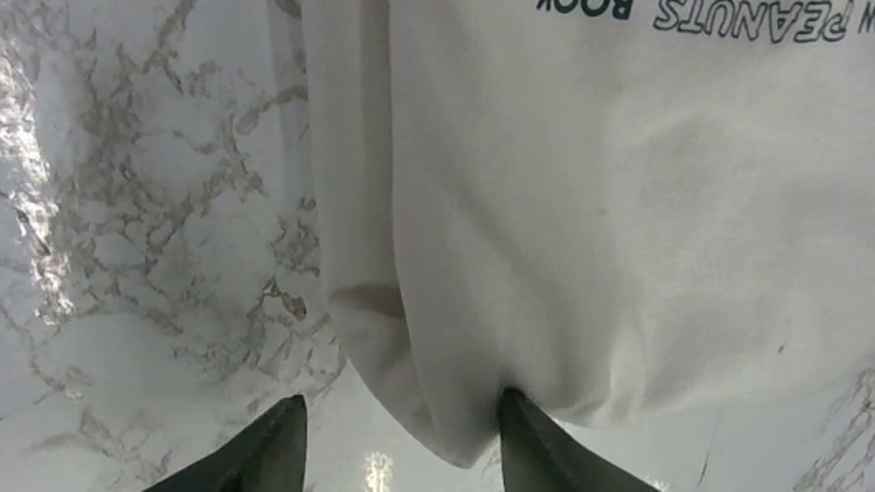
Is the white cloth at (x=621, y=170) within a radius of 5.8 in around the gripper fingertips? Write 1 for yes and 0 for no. 1
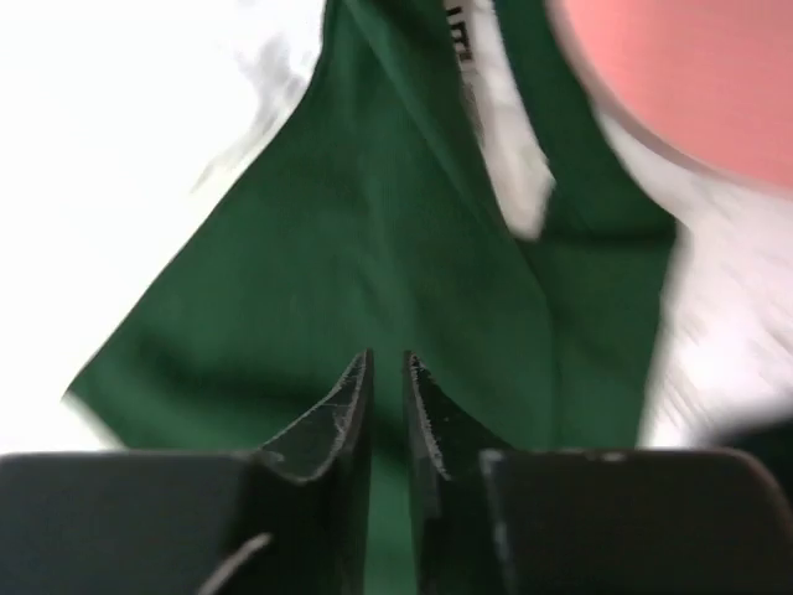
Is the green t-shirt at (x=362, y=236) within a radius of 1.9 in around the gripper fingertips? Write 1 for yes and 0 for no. 0
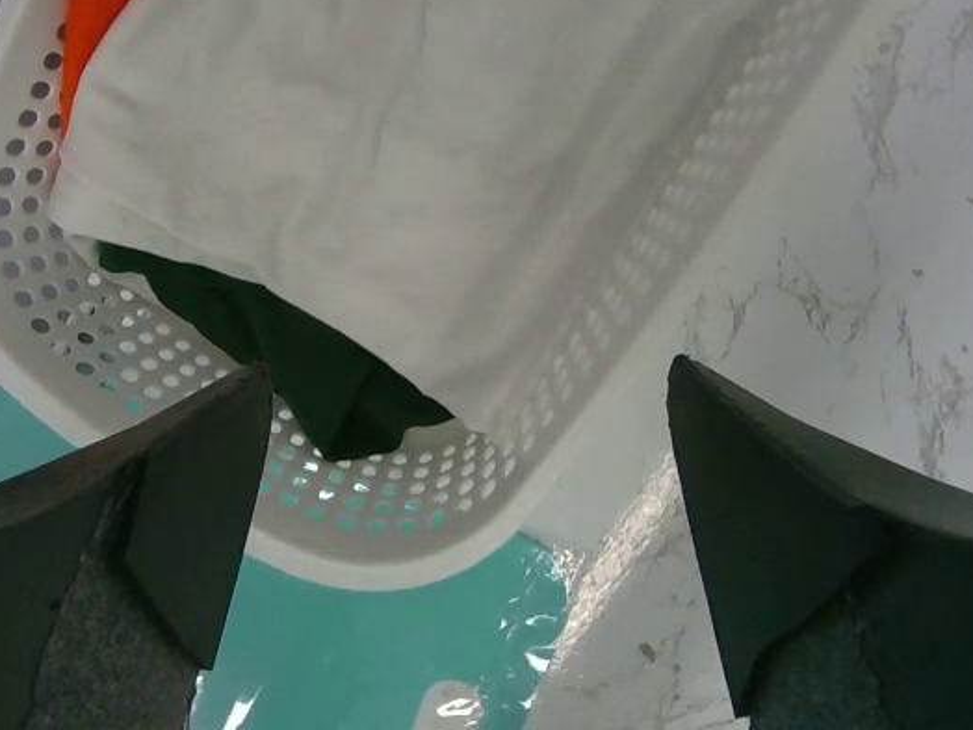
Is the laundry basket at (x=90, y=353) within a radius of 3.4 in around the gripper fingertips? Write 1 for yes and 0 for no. 0
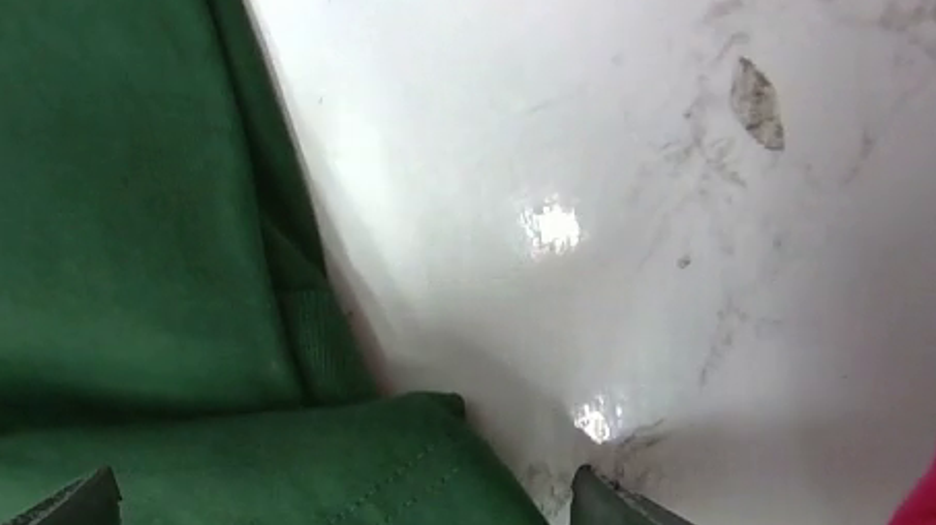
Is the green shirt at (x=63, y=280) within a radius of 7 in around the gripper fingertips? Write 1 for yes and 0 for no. 1
